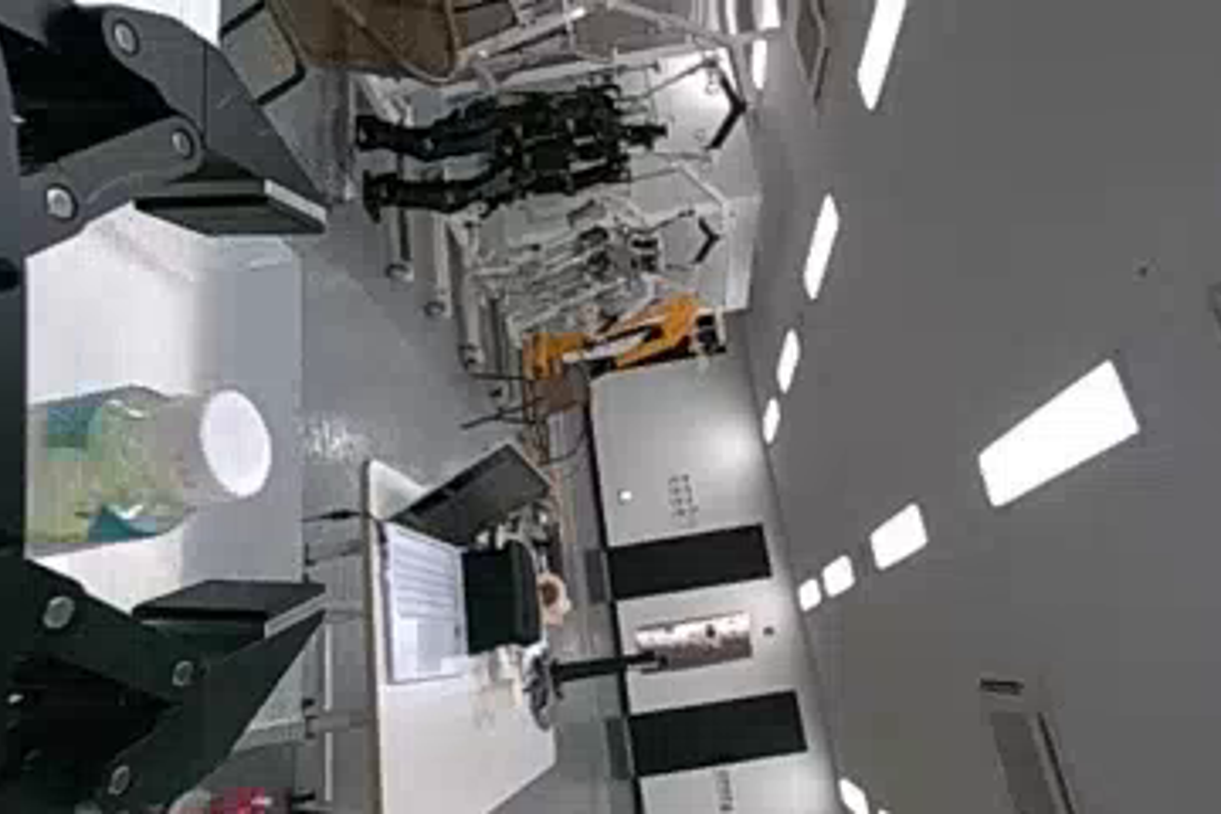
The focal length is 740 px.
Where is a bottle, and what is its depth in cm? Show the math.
Location: (144, 456)
Opposite edges: (149, 391), (149, 534)
Apparent size = 534 - 391 = 143 px
True size ≈ 5.0 cm
Depth = focal length * true size / apparent size = 740 * 5.0 / 143 = 25.9 cm
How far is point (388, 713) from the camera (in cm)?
103.4
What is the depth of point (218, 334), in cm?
54.5
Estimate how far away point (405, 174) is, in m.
3.644
